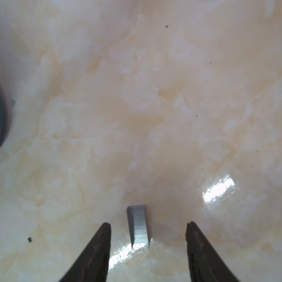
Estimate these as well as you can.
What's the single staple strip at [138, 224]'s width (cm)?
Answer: 1.4 centimetres
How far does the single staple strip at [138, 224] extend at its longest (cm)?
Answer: 3.0 centimetres
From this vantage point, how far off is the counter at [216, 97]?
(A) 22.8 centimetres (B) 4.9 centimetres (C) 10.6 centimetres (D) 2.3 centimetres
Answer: (C) 10.6 centimetres
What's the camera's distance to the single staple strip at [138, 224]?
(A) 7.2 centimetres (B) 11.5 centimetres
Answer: (B) 11.5 centimetres
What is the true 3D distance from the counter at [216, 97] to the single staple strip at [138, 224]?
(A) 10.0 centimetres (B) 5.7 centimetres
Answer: (A) 10.0 centimetres
